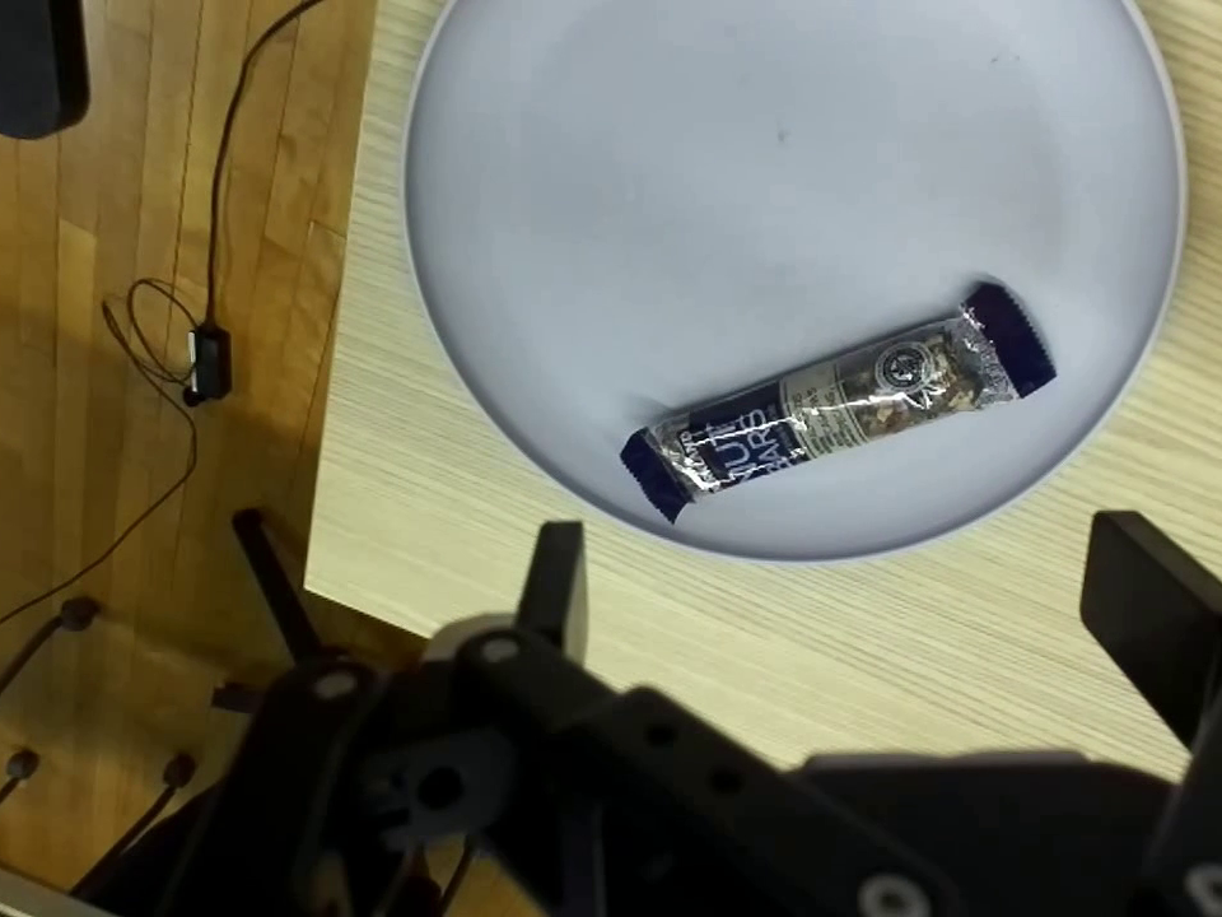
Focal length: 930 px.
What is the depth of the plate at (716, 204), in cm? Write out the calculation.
Real size ≈ 26.5 cm
Edge pixels: (418, 280), (1174, 280)
Apparent size = 1174 − 418 = 756 px
Distance = focal length × real size / apparent size = 930 × 26.5 / 756 = 32.6 cm
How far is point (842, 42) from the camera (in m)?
0.288
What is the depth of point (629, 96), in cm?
31.2
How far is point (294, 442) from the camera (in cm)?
145.0
